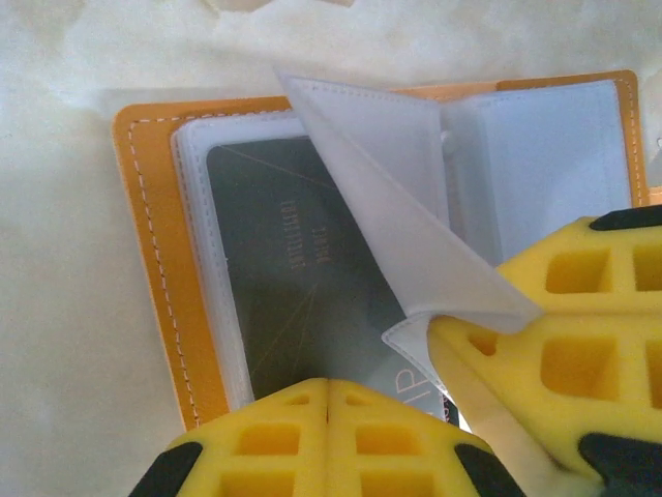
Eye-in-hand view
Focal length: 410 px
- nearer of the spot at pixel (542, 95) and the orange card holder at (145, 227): The orange card holder at (145, 227)
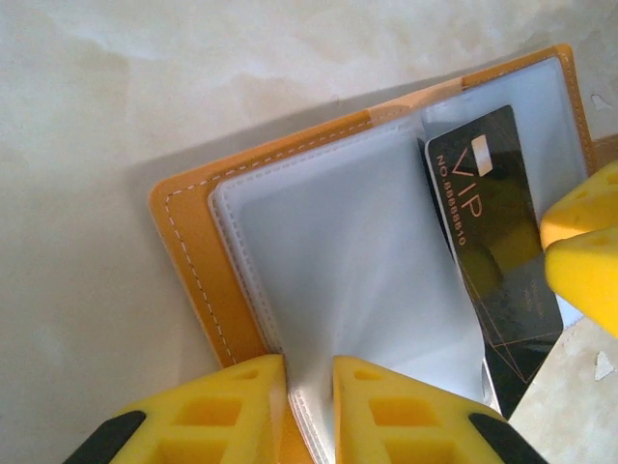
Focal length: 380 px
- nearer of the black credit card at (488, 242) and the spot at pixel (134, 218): The spot at pixel (134, 218)
